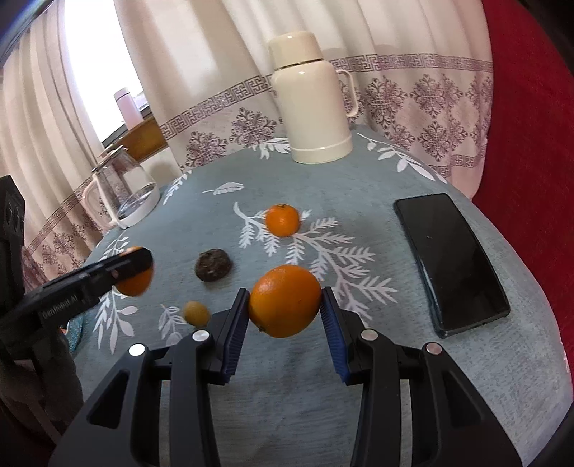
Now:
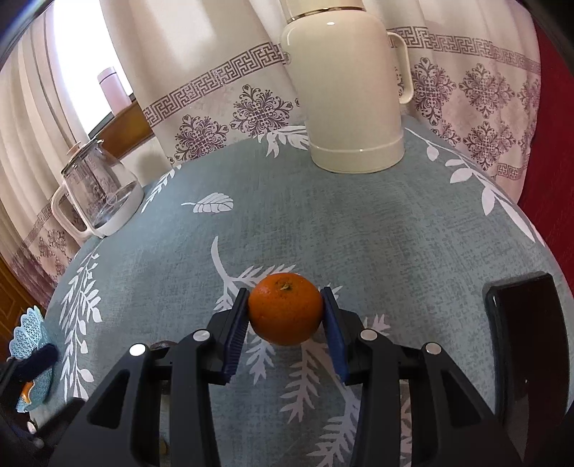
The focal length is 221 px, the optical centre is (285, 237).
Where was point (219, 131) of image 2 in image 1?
[220, 144]
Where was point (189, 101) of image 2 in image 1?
[197, 120]
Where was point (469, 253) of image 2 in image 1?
[384, 189]
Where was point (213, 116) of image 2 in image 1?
[215, 132]
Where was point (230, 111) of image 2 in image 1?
[229, 128]
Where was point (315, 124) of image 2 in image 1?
[294, 136]
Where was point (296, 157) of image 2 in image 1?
[281, 159]
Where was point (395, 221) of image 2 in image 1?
[341, 181]
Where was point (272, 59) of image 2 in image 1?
[261, 88]
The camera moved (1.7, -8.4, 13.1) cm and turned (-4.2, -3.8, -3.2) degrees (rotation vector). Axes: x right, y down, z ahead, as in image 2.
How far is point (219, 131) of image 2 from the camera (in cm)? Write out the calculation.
In image 1: (220, 144)
Lens distortion: too large to triangulate
Depth by eye ~ 45.4 cm
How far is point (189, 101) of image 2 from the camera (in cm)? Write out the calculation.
In image 1: (197, 120)
Lens distortion: too large to triangulate
Depth by eye ~ 39.6 cm
